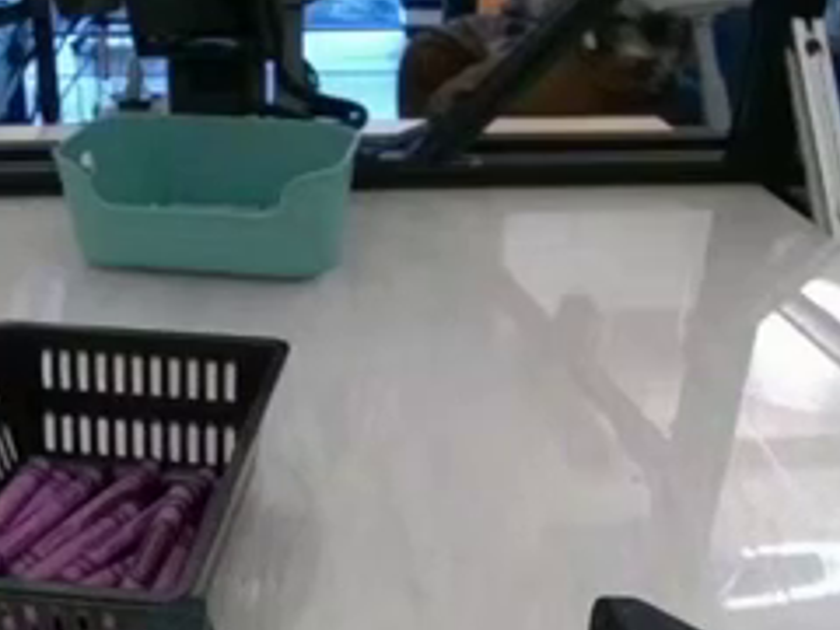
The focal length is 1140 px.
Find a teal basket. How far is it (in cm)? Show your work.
Location: (236, 169)
Opposite edges: (63, 190), (346, 201)
Size in pixels = √((346 - 63)² + (201 - 190)²) = 283 px
Physical size ≈ 15.2 cm
Distance = focal length · physical size / size in pixels = 1140 · 15.2 / 283 = 61.2 cm
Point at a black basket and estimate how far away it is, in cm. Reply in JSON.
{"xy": [71, 393], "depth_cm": 43.3}
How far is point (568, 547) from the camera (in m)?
0.406
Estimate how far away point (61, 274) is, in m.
0.626
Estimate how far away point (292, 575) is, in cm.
39.1
